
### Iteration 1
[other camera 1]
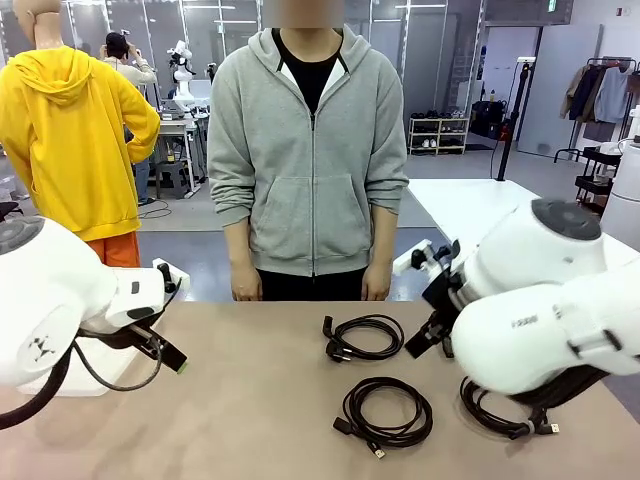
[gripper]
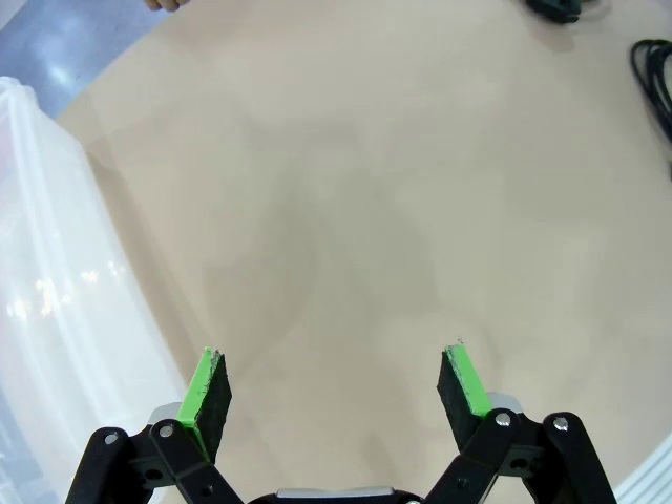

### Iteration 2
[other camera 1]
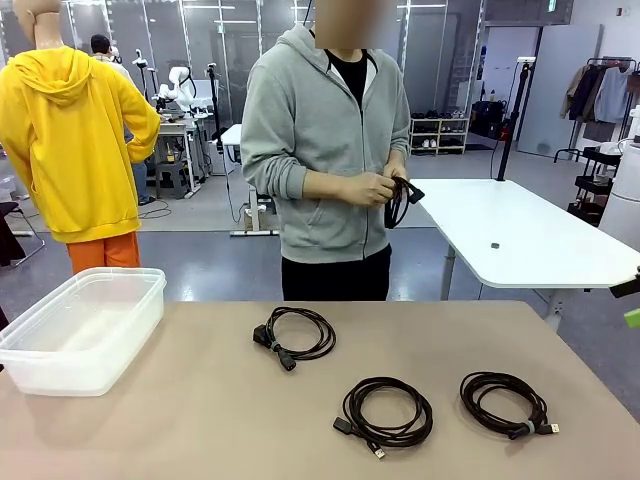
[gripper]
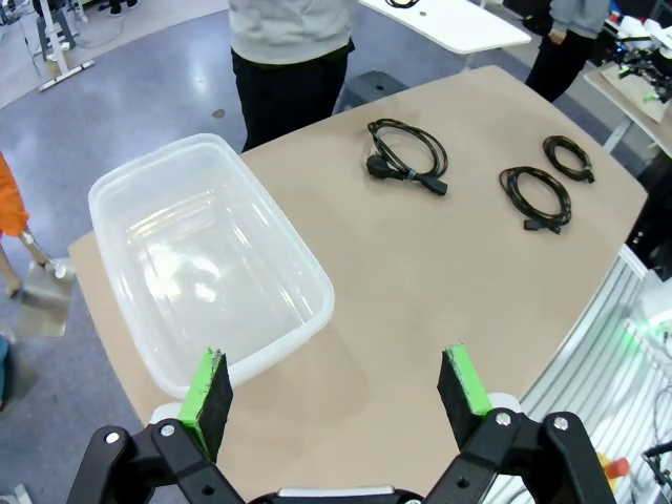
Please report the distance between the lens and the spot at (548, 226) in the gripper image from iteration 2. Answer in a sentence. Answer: That's 633 mm.
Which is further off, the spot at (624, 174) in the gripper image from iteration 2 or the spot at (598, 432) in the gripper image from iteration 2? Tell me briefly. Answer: the spot at (624, 174) in the gripper image from iteration 2
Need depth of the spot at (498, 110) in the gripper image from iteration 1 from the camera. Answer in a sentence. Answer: The depth is 255 mm.
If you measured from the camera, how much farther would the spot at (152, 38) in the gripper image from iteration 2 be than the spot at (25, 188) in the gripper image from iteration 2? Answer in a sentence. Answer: Depth difference is 900 mm.
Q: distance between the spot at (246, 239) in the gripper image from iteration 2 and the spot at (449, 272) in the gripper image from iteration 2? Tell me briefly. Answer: Roughly 310 mm.
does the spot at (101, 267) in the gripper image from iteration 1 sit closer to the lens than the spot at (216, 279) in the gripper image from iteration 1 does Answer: Yes.
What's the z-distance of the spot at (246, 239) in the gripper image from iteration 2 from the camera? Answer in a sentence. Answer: I'd estimate 553 mm.
